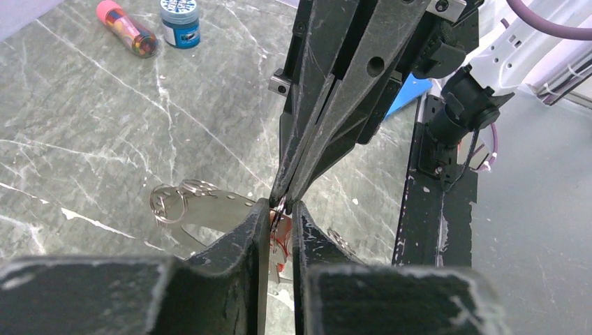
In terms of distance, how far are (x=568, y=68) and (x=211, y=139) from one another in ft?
2.513

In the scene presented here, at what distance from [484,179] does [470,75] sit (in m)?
0.198

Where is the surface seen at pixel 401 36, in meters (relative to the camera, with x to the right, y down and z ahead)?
(0.048, -0.060, 0.137)

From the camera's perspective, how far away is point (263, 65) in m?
0.578

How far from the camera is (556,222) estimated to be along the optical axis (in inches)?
20.32

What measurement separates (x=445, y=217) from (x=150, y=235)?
0.433 m

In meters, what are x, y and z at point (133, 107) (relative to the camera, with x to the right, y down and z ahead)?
(-0.257, -0.099, 0.476)

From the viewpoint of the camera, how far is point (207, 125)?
1.588 feet

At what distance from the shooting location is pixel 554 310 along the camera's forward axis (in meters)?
0.432

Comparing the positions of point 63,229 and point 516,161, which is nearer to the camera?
point 63,229

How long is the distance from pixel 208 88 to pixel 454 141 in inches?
17.37

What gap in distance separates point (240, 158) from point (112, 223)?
0.190 metres

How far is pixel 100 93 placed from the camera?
0.477 meters

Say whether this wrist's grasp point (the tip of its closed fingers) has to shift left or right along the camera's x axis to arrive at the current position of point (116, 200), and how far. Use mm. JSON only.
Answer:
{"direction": "left", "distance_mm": 230}

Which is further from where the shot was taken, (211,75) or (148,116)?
(211,75)

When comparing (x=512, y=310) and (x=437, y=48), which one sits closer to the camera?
(x=437, y=48)

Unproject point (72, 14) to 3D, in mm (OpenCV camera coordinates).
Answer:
(-412, -288, 553)

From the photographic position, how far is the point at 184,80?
523 millimetres

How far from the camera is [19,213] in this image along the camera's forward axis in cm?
36.6

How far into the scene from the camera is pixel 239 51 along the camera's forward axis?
585mm

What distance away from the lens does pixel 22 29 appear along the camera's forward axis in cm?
51.1

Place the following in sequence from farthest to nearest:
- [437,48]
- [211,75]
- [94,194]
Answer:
1. [211,75]
2. [94,194]
3. [437,48]

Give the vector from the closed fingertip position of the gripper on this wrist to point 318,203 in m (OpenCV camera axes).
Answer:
(0.041, 0.033, 0.302)

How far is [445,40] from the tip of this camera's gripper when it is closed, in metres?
0.186

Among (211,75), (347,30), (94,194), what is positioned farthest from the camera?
(211,75)

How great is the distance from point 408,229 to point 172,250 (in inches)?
13.22

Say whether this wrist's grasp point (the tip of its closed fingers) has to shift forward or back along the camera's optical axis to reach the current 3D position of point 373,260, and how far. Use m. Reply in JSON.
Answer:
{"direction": "forward", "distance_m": 0.273}
